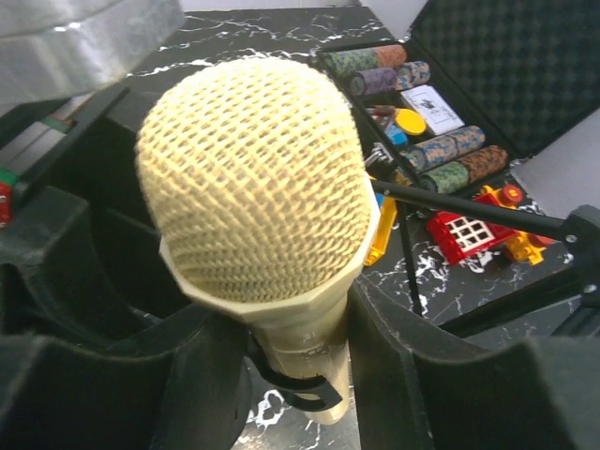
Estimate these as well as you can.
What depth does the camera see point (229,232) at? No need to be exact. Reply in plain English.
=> It's about 0.07 m away.
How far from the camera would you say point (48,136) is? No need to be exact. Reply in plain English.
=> Point (48,136) sits about 0.10 m away.
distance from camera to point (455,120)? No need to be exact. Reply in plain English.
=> Around 0.58 m.
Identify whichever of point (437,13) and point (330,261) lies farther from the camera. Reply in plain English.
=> Point (437,13) is the more distant one.
